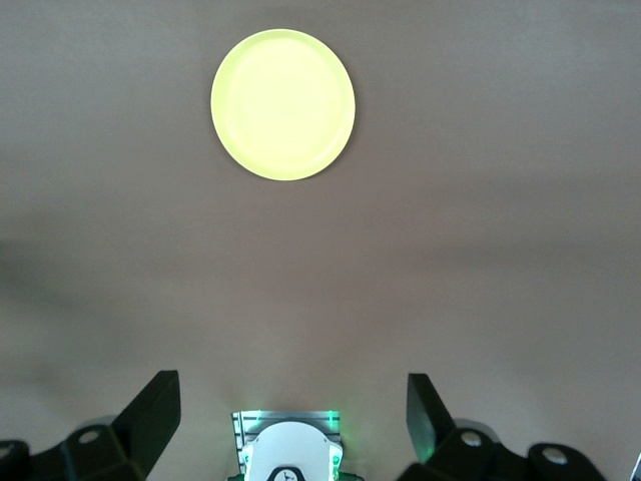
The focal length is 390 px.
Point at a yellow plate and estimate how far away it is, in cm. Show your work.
Position in the image: (283, 105)
Edge pixels: (283, 29), (283, 179)
Span in the image = 179 − 29 = 150 px
Actual span ≈ 18.5 cm
Depth = focal length × actual span / span in the image = 390 × 18.5 / 150 = 48.1 cm
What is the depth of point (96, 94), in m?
0.506
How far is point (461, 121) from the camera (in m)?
0.514
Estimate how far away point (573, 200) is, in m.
0.550
